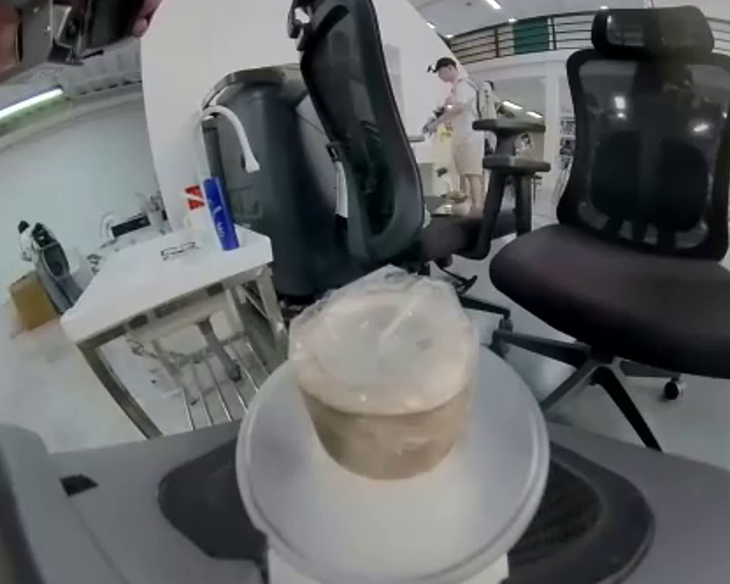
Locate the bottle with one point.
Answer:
[381, 365]

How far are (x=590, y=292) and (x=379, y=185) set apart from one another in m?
0.53

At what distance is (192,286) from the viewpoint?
1.743 ft

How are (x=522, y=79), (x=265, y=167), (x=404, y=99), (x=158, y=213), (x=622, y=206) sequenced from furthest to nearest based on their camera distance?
1. (x=522, y=79)
2. (x=404, y=99)
3. (x=158, y=213)
4. (x=265, y=167)
5. (x=622, y=206)

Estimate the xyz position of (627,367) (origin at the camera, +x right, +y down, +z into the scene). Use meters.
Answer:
(0.712, 0.216, 0.508)

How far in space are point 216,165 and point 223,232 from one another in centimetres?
78.9

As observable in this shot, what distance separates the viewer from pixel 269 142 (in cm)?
87.2

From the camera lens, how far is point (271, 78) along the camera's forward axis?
30.37 inches

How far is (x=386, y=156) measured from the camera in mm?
578

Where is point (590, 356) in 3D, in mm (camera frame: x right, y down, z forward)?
(600, 181, 553)

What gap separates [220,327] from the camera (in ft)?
4.71

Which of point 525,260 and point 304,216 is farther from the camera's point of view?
point 304,216

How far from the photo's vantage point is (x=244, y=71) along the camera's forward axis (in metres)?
0.73

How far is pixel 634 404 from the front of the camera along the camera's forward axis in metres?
0.42

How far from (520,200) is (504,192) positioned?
0.216 feet

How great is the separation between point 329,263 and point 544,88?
5.77 meters

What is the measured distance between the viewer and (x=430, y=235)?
0.65 m

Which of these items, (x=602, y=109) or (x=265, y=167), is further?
(x=265, y=167)
